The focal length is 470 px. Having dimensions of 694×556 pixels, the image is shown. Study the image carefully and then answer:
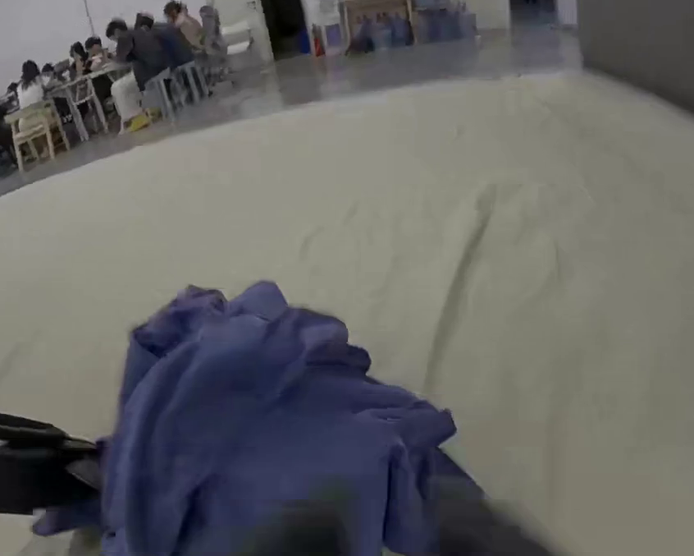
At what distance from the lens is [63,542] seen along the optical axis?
270 mm

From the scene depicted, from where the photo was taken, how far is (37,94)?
14.080 feet

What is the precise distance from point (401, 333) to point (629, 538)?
237 millimetres

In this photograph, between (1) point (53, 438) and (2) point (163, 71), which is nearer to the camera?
(1) point (53, 438)

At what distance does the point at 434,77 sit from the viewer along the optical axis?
13.307ft

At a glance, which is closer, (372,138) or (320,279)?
(320,279)

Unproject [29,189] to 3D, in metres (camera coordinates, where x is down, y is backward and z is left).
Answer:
(-0.289, -1.285, 1.032)

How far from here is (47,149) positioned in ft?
15.782

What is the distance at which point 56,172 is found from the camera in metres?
4.041

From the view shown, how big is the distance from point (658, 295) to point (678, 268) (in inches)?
2.08

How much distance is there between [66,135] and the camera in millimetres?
4903

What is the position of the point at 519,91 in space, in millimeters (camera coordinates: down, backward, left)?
(-437, -981, -394)

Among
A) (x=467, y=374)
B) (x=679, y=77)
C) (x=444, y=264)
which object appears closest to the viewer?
(x=467, y=374)

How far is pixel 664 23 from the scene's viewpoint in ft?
2.287

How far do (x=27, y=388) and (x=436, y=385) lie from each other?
431mm

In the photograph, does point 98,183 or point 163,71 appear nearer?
point 98,183

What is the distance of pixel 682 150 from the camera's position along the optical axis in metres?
0.582

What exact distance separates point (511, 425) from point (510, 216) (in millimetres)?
291

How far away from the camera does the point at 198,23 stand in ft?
16.373

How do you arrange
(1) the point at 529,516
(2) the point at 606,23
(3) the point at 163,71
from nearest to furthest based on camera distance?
(1) the point at 529,516 < (2) the point at 606,23 < (3) the point at 163,71

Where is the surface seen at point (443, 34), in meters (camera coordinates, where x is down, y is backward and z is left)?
(-3.311, -5.691, -1.249)

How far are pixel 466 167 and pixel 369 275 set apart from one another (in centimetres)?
28.3

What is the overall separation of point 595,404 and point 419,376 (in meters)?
0.131
